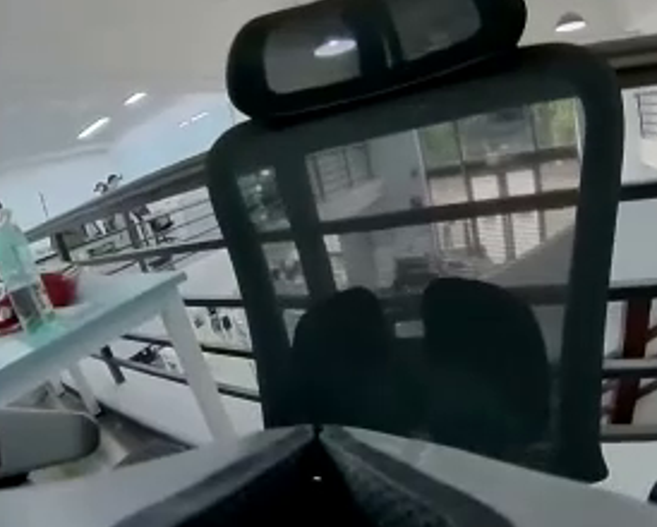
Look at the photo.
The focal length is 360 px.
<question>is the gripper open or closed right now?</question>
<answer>it looks closed</answer>
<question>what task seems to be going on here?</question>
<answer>it's not clear, but the gripper seems to be facing an office chair without handling anything.</answer>
<question>Please determine whether the spot at (130, 427) is closer to the camera than the chair at (425, 226).</question>
<answer>no</answer>
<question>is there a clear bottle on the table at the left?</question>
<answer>yes, there is</answer>
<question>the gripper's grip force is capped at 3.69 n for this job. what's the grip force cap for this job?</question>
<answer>the grip force is capped at 3.69 n.</answer>
<question>The spot at (99, 27) — depth? Reply in plain English.</question>
<answer>The camera sees the spot at (99, 27) at a depth of 291.2 centimeters.</answer>
